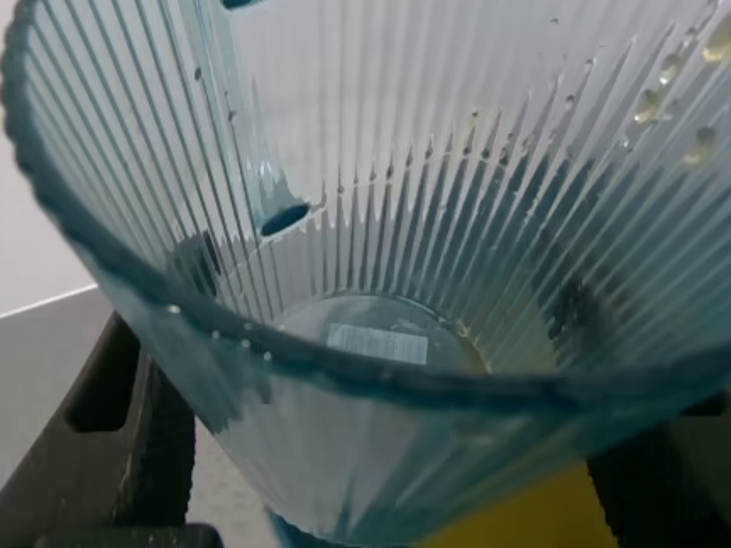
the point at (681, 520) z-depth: 0.075 meters
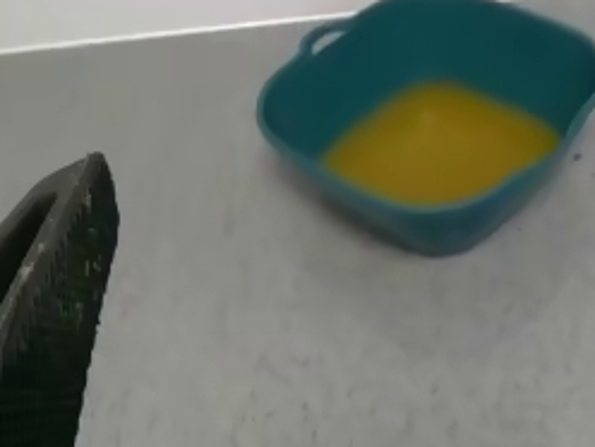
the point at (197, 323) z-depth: 0.532 meters
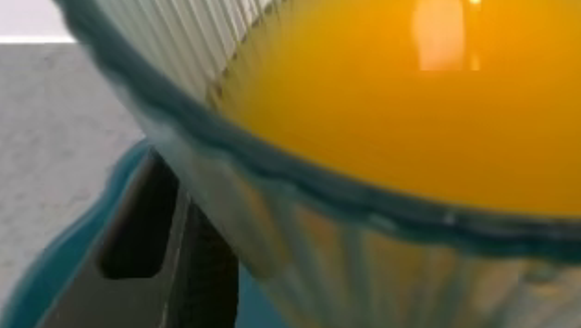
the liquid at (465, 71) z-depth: 0.112 meters
